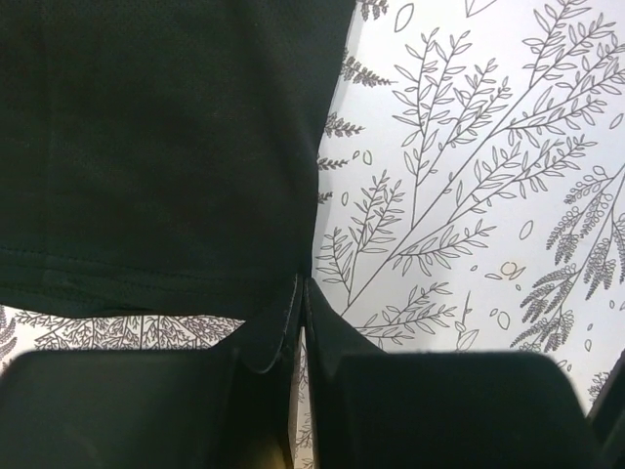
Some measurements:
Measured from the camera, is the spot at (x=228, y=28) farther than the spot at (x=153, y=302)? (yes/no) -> No
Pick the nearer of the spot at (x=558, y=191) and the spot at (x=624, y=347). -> The spot at (x=558, y=191)
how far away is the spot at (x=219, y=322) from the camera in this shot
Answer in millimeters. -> 159 mm
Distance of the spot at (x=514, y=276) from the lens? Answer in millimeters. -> 152 mm
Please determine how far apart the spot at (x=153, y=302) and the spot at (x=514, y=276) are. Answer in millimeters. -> 144 mm
